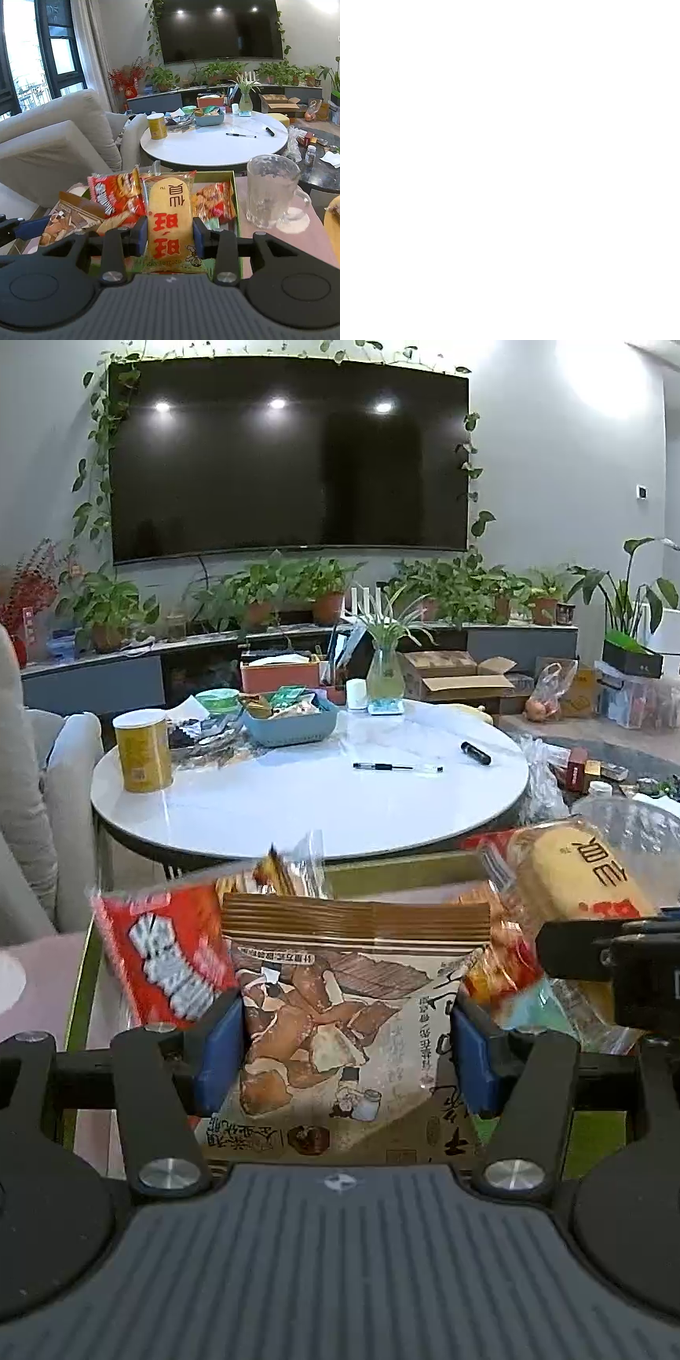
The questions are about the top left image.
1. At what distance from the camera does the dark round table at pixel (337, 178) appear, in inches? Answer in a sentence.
Looking through the camera, the dark round table at pixel (337, 178) is about 23 inches away.
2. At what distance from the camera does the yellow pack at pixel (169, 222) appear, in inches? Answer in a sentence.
Looking through the camera, the yellow pack at pixel (169, 222) is about 5 inches away.
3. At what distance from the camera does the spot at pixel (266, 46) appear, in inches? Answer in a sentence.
Looking through the camera, the spot at pixel (266, 46) is about 75 inches away.
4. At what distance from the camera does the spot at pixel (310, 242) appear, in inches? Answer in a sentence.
Looking through the camera, the spot at pixel (310, 242) is about 9 inches away.
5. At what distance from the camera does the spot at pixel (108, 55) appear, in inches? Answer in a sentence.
Looking through the camera, the spot at pixel (108, 55) is about 86 inches away.
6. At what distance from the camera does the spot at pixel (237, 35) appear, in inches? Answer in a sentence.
Looking through the camera, the spot at pixel (237, 35) is about 75 inches away.
